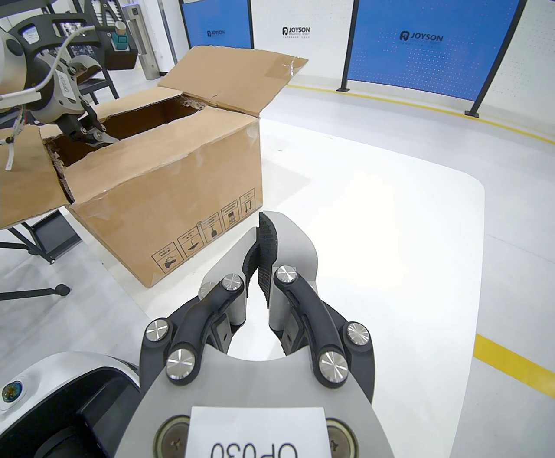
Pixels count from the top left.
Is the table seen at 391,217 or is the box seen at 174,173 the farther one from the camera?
The table.
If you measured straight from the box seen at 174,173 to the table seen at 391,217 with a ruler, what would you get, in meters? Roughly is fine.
Around 0.35 meters.
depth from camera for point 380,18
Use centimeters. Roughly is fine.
Around 189 centimeters.
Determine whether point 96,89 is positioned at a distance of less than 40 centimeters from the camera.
No.
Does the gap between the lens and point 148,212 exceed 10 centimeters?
Yes.
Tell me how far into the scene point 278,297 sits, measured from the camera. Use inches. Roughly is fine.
Around 3 inches.
